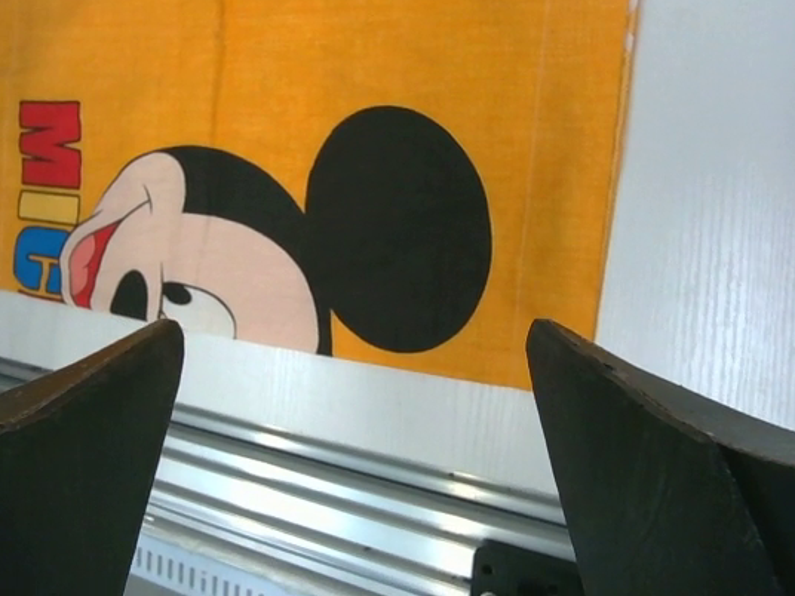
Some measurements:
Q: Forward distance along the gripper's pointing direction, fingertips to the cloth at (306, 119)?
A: 0.256m
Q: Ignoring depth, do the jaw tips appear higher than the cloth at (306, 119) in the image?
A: No
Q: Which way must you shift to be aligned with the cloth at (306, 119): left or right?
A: Left
